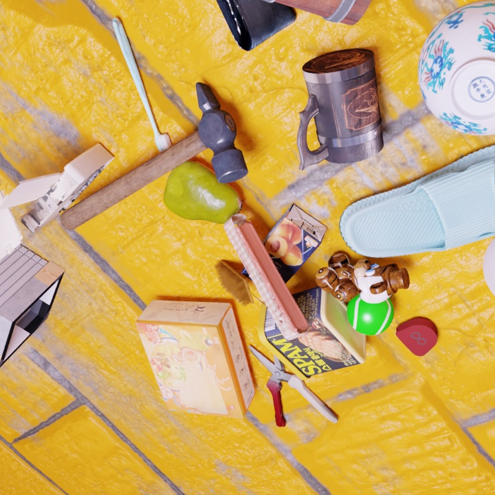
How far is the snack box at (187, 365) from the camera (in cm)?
103.1
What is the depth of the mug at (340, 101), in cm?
71.3
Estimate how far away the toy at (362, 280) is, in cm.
83.8
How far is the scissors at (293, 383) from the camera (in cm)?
105.9
